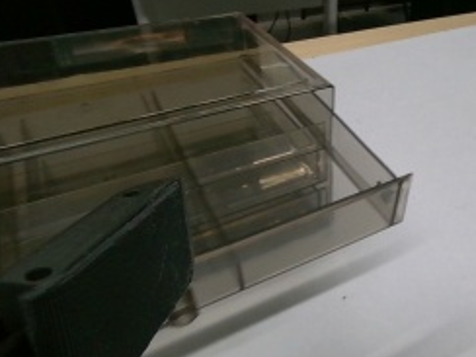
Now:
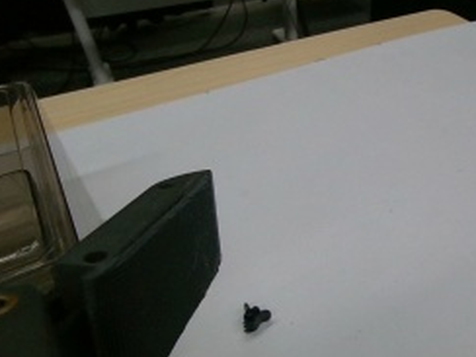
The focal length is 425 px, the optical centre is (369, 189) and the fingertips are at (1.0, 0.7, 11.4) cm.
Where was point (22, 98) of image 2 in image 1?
[246, 22]
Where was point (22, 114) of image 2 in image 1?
[249, 32]
